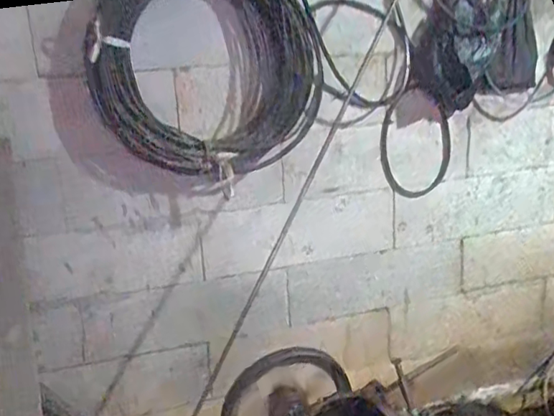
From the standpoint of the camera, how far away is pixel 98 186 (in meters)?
1.48

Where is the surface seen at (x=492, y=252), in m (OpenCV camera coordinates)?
(0.702, 0.146, 1.849)

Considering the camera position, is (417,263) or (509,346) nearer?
(417,263)

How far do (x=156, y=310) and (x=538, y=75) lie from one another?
1.32m

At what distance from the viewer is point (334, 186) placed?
1623mm

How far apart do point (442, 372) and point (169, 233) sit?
41.18 inches

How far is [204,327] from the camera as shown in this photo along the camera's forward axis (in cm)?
164.6

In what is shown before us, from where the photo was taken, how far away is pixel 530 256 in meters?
1.90

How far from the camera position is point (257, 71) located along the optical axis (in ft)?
4.54

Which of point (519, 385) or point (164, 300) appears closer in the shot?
point (164, 300)

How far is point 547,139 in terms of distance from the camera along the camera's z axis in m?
1.78

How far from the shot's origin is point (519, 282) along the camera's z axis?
192.0 centimetres

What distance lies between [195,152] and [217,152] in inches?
3.41

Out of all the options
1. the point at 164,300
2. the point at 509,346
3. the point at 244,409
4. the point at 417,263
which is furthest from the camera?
the point at 509,346

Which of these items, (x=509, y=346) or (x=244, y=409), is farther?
(x=509, y=346)

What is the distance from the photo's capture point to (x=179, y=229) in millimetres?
1583

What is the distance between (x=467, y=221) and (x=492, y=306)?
1.110ft

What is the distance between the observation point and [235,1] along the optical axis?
122.8 cm

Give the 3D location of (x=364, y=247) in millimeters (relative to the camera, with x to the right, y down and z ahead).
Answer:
(266, 118, 1718)

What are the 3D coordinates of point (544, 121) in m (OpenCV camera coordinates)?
(0.830, -0.268, 1.764)

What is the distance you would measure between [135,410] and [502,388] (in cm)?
125.6

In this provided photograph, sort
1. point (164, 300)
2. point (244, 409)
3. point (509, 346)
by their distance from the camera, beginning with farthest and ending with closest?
point (509, 346)
point (164, 300)
point (244, 409)

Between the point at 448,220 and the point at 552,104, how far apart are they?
0.48m
